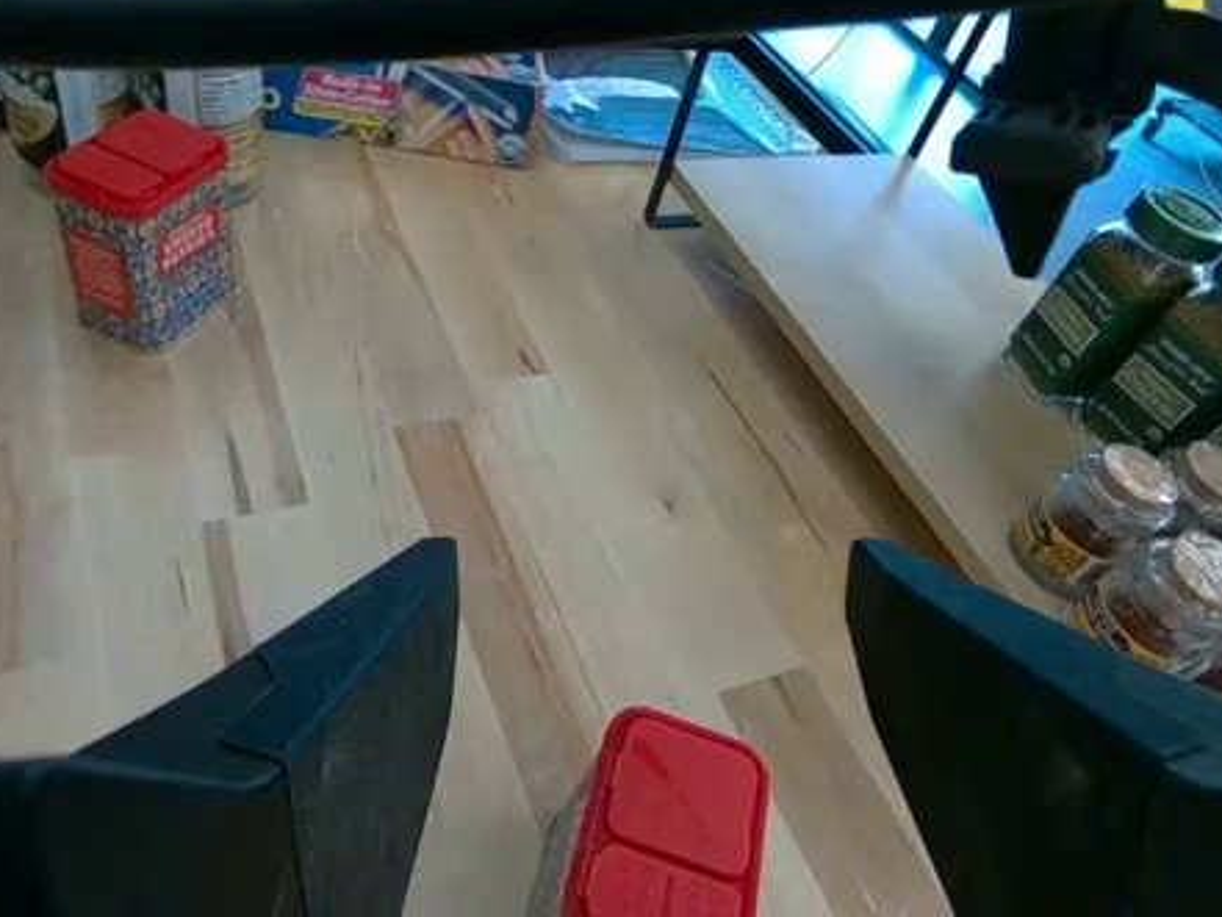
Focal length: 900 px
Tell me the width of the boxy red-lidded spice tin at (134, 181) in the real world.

6.7 cm

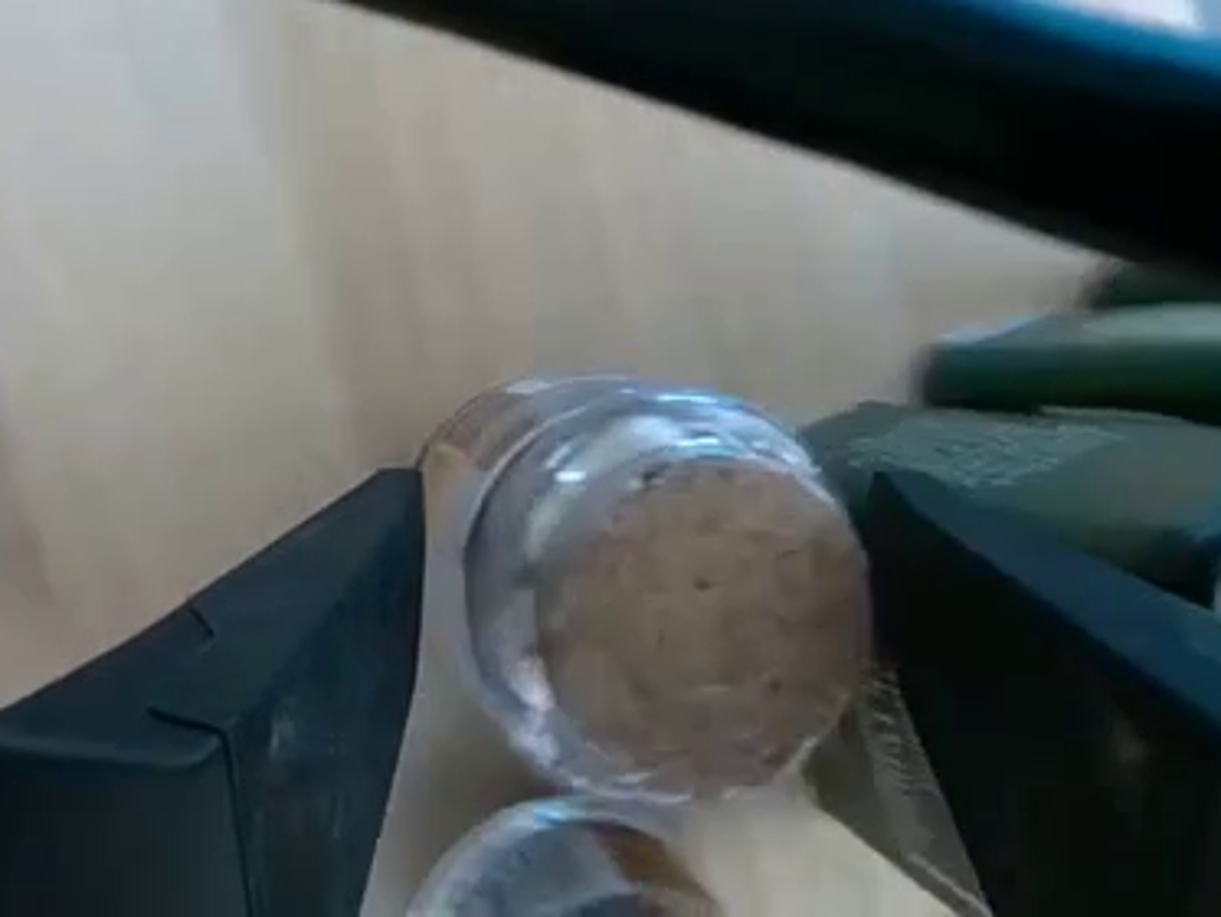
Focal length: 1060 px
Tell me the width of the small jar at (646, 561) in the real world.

4.1 cm

